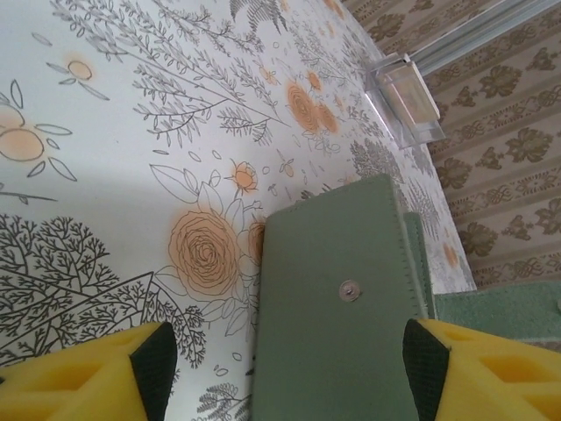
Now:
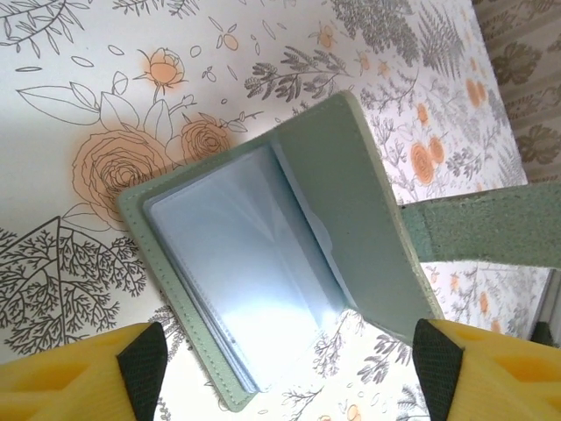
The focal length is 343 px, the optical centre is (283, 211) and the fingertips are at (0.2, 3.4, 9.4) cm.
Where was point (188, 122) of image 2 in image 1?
[255, 221]
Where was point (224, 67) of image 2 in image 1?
[283, 187]
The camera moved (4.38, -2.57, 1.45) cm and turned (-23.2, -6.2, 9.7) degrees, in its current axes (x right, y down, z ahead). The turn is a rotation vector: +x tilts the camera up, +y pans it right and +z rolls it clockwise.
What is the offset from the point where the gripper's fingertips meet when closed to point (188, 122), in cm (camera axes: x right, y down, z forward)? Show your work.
Match in image 1: (255, 221)
Lens distortion: small
Without the rotation = (255, 221) rotated by (23.2, 6.2, -9.7) degrees = (282, 78)
Shift in x = 282 − 188 = 94 px
Pixels from centre = 282 − 283 = -1 px
Depth = (focal length × move right − pixels from centre × move ahead) ÷ shift = (343 × 4.38 − (-1) × 1.45) ÷ 94 = (1502.34 − (-1.45)) ÷ 94 = 1503.79 ÷ 94 = 16.0 cm
Right of the camera = (x − centre x) × depth ÷ focal length = (188 − 283) × 16.0 ÷ 343 = -4.4 cm
Down from the camera = (y − centre y) × depth ÷ focal length = (122 − 211) × 16.0 ÷ 343 = -4.2 cm
From the fingertips = (right, down, depth) − fingertips = (-4.4, -4.2, 16.0) − (0.2, 3.4, 9.4) = (-4.6, -7.6, 6.6) cm
Between the fingers? no
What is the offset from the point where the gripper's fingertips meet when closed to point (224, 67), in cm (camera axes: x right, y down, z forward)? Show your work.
Match in image 1: (283, 187)
Lens distortion: small
Without the rotation = (283, 187) rotated by (23.2, 6.2, -9.7) degrees = (305, 32)
Shift in x = 305 − 224 = 81 px
Pixels from centre = 305 − 283 = 22 px
Depth = (focal length × move right − pixels from centre × move ahead) ÷ shift = (343 × 4.38 − 22 × 1.45) ÷ 81 = (1502.34 − 31.9) ÷ 81 = 1470.44 ÷ 81 = 18.2 cm
Right of the camera = (x − centre x) × depth ÷ focal length = (224 − 283) × 18.2 ÷ 343 = -3.1 cm
Down from the camera = (y − centre y) × depth ÷ focal length = (67 − 211) × 18.2 ÷ 343 = -7.6 cm
From the fingertips = (right, down, depth) − fingertips = (-3.1, -7.6, 18.2) − (0.2, 3.4, 9.4) = (-3.3, -11.0, 8.8) cm
Between the fingers? no
